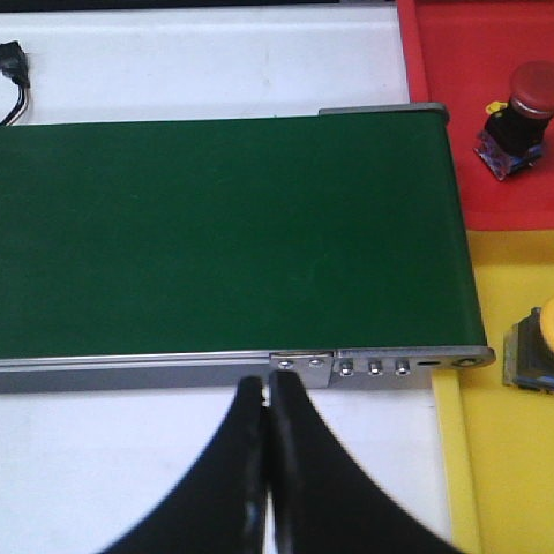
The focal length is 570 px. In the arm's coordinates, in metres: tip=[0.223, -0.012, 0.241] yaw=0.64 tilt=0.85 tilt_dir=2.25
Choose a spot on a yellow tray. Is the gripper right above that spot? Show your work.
Yellow tray: pixel (500, 486)
Where the gripper would land: (301, 512)
Offset right in the image ≈ 0.111 m
Offset up in the image ≈ 0.012 m
Image right, in the arm's axes = (cos(yaw), sin(yaw)) = (cos(0.64), sin(0.64)) = (0.802, 0.597)
Image up, in the arm's axes = (-sin(yaw), cos(yaw)) = (-0.597, 0.802)
Move = offset right · image right + offset up · image up = 0.111 · (0.802, 0.597) + 0.012 · (-0.597, 0.802) = (0.082, 0.076) m
Target = tip + move = (0.223, -0.012) + (0.082, 0.076) = (0.305, 0.064) m
Length of the move = √(0.082² + 0.076²) = 0.112 m
Lined up (within 0.02 m)? 0.112 ≥ 0.02, so no
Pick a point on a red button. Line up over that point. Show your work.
Red button: pixel (529, 103)
Where the gripper would land: (301, 512)
Offset right in the image ≈ 0.148 m
Offset up in the image ≈ 0.217 m
Image right, in the arm's axes = (cos(yaw), sin(yaw)) = (cos(0.64), sin(0.64)) = (0.802, 0.597)
Image up, in the arm's axes = (-sin(yaw), cos(yaw)) = (-0.597, 0.802)
Move = offset right · image right + offset up · image up = 0.148 · (0.802, 0.597) + 0.217 · (-0.597, 0.802) = (-0.011, 0.262) m
Target = tip + move = (0.223, -0.012) + (-0.011, 0.262) = (0.212, 0.250) m
Length of the move = √((-0.011)² + 0.262²) = 0.262 m
Lined up before the move (within 0.02 m)? 0.262 ≥ 0.02, so no
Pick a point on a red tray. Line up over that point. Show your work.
Red tray: pixel (454, 69)
Where the gripper would land: (301, 512)
Offset right in the image ≈ 0.134 m
Offset up in the image ≈ 0.316 m
Image right, in the arm's axes = (cos(yaw), sin(yaw)) = (cos(0.64), sin(0.64)) = (0.802, 0.597)
Image up, in the arm's axes = (-sin(yaw), cos(yaw)) = (-0.597, 0.802)
Move = offset right · image right + offset up · image up = 0.134 · (0.802, 0.597) + 0.316 · (-0.597, 0.802) = (-0.081, 0.333) m
Target = tip + move = (0.223, -0.012) + (-0.081, 0.333) = (0.142, 0.321) m
Length of the move = √((-0.081)² + 0.333²) = 0.343 m
Lined up before the move (within 0.02 m)? 0.343 ≥ 0.02, so no
